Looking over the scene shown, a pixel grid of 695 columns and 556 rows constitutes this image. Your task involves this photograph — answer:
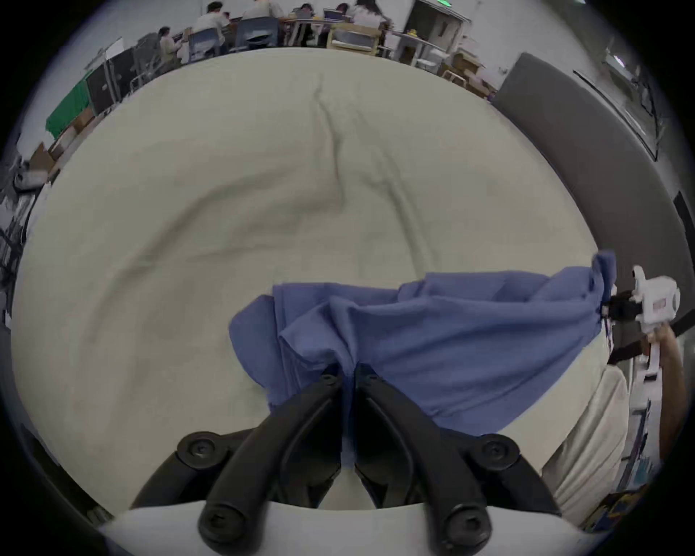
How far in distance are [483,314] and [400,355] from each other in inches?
2.65

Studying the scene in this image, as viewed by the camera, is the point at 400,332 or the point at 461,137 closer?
the point at 400,332

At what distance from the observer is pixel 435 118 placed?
0.911 feet

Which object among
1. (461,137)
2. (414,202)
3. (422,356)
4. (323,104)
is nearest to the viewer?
(422,356)

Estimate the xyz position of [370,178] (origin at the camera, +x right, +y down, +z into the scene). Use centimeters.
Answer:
(2.1, -9.3, 17.5)

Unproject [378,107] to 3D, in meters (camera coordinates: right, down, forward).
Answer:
(0.048, -0.274, 0.251)

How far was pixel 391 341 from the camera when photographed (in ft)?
0.40

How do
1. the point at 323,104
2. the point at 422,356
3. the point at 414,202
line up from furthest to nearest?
the point at 323,104
the point at 414,202
the point at 422,356

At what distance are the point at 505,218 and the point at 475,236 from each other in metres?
0.09

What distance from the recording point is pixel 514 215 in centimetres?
21.8

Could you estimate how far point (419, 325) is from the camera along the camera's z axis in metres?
0.12

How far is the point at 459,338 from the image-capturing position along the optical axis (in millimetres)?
124

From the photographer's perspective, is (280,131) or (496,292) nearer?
(496,292)

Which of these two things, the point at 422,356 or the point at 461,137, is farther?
the point at 461,137

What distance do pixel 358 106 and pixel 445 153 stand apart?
14.5cm

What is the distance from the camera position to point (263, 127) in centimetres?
18.0

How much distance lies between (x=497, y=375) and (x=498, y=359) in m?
0.01

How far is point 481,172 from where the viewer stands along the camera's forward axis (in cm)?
23.7

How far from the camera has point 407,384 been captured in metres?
0.12

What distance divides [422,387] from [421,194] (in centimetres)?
16.8

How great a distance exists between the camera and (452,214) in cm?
18.0

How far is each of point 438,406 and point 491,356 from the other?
0.06 meters

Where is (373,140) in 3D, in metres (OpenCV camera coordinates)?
(0.029, -0.160, 0.202)
